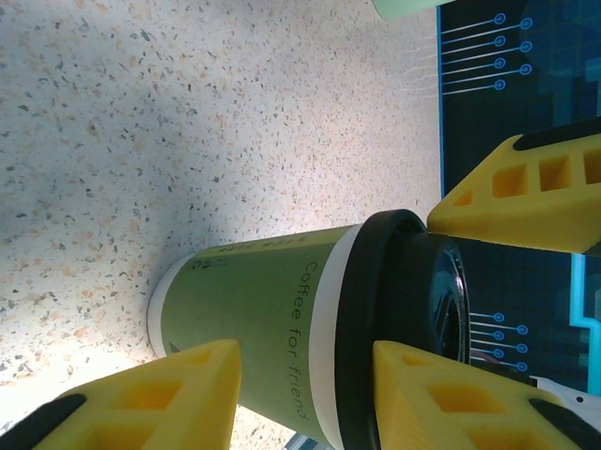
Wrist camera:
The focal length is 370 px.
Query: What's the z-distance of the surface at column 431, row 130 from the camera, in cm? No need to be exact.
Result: Roughly 59 cm from the viewpoint.
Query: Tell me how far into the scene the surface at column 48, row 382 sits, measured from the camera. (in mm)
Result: Looks like 130 mm.
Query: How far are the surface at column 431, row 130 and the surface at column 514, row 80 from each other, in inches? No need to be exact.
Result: That's roughly 7 in.
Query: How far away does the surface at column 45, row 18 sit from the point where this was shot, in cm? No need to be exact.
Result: Maybe 13 cm.
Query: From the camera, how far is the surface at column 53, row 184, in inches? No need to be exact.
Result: About 5 in.
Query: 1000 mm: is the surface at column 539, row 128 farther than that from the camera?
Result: no
